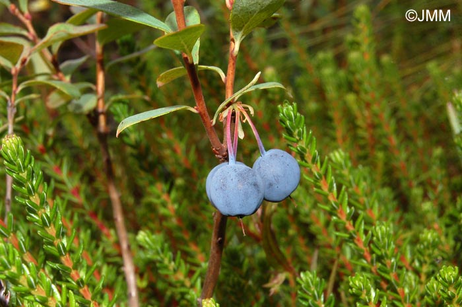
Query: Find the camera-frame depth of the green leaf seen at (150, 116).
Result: Approximately 4.4 inches.
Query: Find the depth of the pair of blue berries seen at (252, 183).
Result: Approximately 4.3 inches.
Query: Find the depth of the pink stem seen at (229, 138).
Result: Approximately 4.4 inches.
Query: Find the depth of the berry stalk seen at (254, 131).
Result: Approximately 4.5 inches.
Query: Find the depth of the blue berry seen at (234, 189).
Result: Approximately 4.2 inches.
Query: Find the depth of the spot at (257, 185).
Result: Approximately 4.3 inches.
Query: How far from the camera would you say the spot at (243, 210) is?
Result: Approximately 4.3 inches.
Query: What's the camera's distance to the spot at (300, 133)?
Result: Approximately 5.1 inches.
